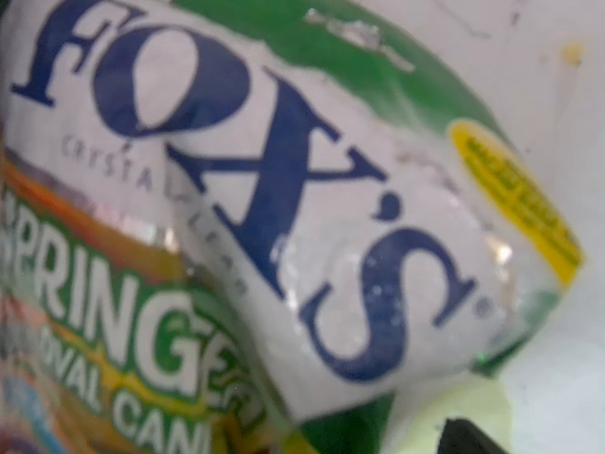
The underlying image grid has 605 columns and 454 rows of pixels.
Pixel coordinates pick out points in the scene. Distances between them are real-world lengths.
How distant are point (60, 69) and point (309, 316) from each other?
1.74 inches

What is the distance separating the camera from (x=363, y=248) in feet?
0.182

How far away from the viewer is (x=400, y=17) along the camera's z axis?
0.311ft

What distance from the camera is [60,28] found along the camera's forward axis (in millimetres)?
56

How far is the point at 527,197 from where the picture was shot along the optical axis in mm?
66

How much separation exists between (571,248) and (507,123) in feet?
0.141

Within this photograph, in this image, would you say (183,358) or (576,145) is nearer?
(183,358)

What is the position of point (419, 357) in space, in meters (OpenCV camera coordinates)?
(0.013, 0.015, 0.059)

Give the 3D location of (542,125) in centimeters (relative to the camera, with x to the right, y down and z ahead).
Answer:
(4.9, -2.0, 10.3)

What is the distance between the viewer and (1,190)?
0.058 meters

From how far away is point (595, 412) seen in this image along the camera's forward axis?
12.5 cm

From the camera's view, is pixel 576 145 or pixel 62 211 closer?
pixel 62 211

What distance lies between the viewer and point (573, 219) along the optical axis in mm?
110

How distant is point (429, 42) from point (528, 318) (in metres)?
0.057

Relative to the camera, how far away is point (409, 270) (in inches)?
2.25

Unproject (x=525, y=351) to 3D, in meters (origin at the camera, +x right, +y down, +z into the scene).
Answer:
(0.051, 0.027, 0.119)

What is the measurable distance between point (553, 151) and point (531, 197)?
45mm

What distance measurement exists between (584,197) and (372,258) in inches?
2.90

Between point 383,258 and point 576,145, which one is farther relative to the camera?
point 576,145

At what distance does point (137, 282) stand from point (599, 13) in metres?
0.100

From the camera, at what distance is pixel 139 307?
54 millimetres
